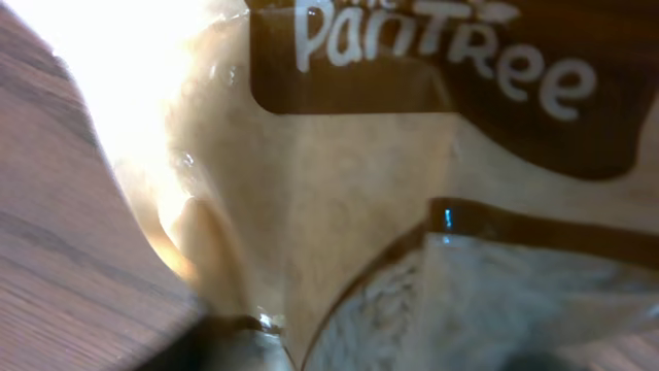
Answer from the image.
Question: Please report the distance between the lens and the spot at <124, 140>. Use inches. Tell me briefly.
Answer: The spot at <124, 140> sits 4 inches from the camera.

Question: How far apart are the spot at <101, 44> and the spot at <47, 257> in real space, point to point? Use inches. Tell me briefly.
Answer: The estimated distance from the spot at <47, 257> to the spot at <101, 44> is 3 inches.

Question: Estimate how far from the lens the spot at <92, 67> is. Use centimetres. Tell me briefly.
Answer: From the viewpoint of this photo, the spot at <92, 67> is 9 centimetres away.

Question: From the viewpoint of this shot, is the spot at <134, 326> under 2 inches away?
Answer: no

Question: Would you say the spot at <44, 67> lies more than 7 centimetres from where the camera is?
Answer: yes

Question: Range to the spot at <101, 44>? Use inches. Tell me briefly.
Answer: From the lens, the spot at <101, 44> is about 3 inches away.

